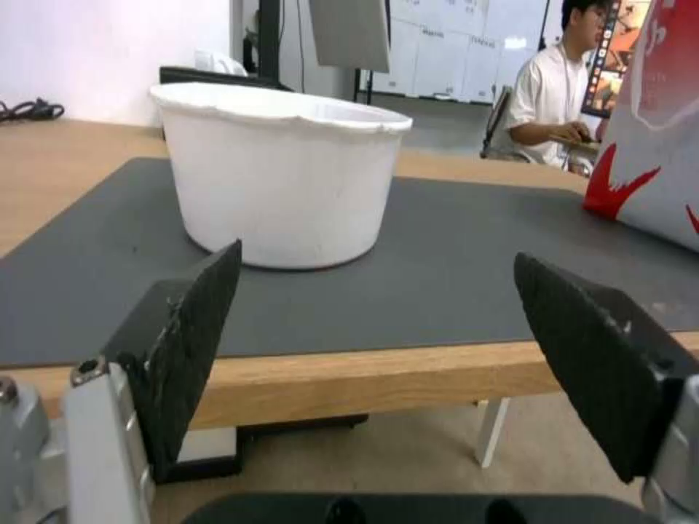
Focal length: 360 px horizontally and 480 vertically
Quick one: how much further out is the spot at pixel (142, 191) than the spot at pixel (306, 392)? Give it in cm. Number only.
19.8
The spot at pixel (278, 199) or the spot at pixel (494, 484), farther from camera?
spot at pixel (494, 484)
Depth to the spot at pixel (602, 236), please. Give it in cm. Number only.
52.9
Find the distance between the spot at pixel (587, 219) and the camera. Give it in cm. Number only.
59.1
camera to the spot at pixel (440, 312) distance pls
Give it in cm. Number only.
30.0
